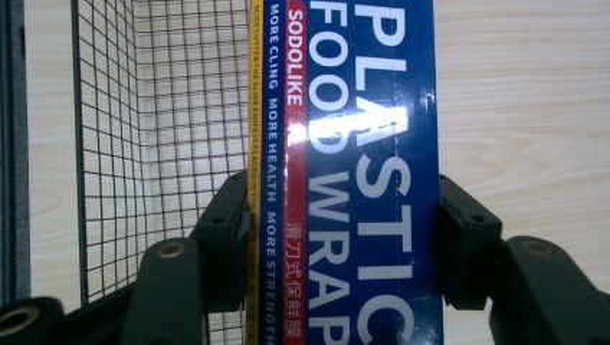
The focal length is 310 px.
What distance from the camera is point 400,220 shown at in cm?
6.9

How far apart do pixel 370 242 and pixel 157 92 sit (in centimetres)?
23.4

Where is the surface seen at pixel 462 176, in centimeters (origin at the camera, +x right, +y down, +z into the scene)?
(12.8, 0.3, 25.3)

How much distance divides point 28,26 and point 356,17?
0.967ft

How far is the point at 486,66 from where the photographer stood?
262 millimetres

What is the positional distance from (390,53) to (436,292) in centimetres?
5.5

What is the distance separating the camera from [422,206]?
7.0cm

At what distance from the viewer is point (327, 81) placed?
0.070 metres

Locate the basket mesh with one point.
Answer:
(144,108)

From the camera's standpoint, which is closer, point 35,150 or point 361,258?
point 361,258

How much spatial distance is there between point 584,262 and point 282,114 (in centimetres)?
30.9

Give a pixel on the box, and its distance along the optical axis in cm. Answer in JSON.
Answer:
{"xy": [360, 108], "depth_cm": 7.0}

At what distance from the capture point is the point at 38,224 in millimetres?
232

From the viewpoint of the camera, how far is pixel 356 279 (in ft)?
0.218

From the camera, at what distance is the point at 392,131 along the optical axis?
7.0 cm

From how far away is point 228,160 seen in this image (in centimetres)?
24.4

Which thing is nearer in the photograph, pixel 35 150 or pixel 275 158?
pixel 275 158

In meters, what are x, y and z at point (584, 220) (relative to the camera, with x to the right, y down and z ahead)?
(0.230, 0.039, 0.255)
